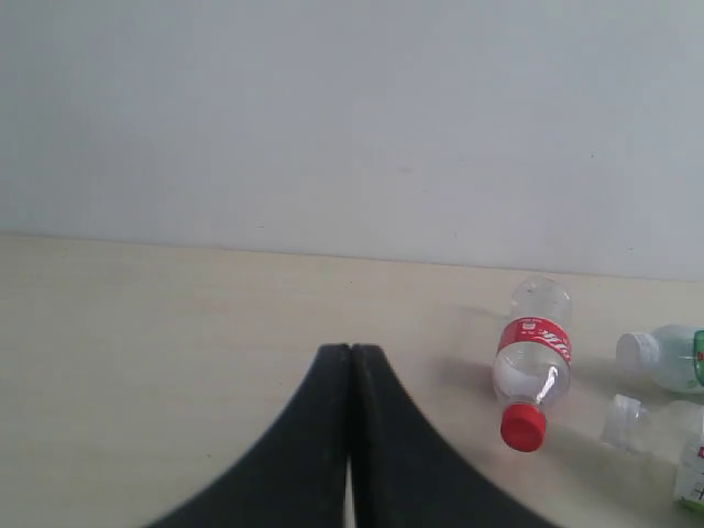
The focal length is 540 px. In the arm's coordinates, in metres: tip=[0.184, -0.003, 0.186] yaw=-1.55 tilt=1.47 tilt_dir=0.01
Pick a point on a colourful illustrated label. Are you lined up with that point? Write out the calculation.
Colourful illustrated label: at (686, 453)
Spot straight below the gripper: below the picture
Error right in the picture ≈ 0.293 m
Error up in the picture ≈ 0.220 m
Picture right, in the arm's axes = (cos(yaw), sin(yaw)) = (cos(-1.55), sin(-1.55)) = (0.021, -1.000)
Picture up, in the arm's axes = (-sin(yaw), cos(yaw)) = (1.000, 0.021)
Move = error right × picture right + error up × picture up = 0.293 × (0.021, -1.000) + 0.220 × (1.000, 0.021) = (0.226, -0.288) m
Target = tip + move = (0.184, -0.003) + (0.226, -0.288) = (0.410, -0.291) m
Length of the move = √(0.226² + (-0.288)²) = 0.366 m
Lined up (within 0.02 m)? 0.366 ≥ 0.02, so no
